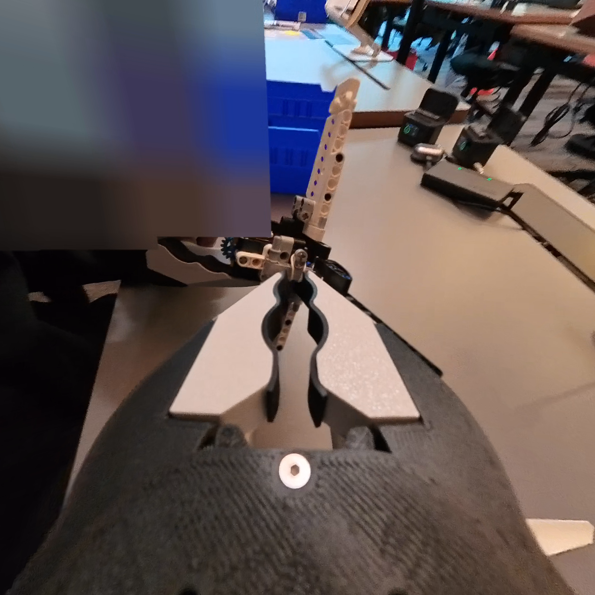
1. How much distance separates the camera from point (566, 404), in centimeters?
Maybe 24.1 cm.
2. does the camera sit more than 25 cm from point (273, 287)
no
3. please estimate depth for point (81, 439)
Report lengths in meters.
0.206 m from the camera.
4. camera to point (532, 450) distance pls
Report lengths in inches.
The depth is 8.6 in.
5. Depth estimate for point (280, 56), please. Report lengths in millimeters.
It's about 875 mm away.
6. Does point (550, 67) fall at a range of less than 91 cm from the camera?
no
